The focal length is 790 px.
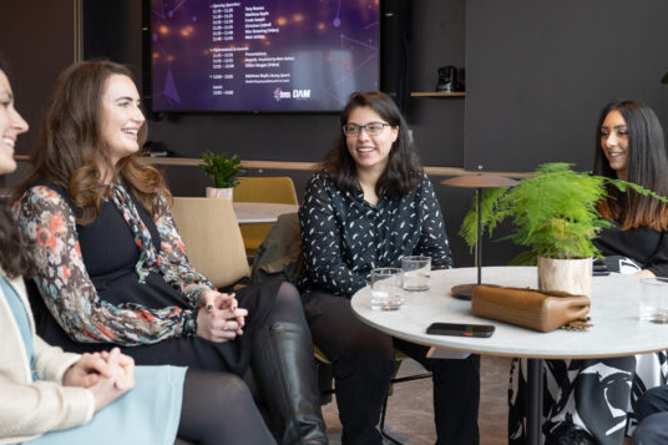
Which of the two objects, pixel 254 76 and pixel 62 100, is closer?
pixel 62 100

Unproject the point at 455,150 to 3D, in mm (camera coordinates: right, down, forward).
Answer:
(819, -486, 5212)

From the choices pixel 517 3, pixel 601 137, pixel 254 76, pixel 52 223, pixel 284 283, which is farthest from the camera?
pixel 254 76

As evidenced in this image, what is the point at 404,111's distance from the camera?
5355mm

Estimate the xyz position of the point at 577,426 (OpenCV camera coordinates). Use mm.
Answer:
(725, 607, 2307)

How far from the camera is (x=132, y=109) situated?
2.23 m

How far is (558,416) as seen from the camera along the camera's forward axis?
235 centimetres

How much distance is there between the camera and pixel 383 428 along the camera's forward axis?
315 centimetres

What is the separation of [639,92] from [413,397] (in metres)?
2.11

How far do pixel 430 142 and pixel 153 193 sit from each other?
3.25 meters

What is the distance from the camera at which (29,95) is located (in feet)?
23.0

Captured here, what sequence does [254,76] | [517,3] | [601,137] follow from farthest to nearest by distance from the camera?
[254,76] → [517,3] → [601,137]

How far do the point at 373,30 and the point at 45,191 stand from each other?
355 centimetres

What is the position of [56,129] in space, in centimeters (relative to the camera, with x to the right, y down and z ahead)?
(-72, -25, 217)

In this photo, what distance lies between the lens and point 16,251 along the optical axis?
1590mm

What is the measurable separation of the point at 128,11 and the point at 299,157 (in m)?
2.15

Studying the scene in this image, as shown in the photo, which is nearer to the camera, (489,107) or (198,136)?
(489,107)

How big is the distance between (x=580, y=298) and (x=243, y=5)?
4534 mm

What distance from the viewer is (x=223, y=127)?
6249mm

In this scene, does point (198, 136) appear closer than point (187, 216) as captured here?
No

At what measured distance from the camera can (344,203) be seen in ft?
9.09

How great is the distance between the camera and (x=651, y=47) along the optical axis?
416 centimetres

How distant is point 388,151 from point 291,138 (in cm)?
319
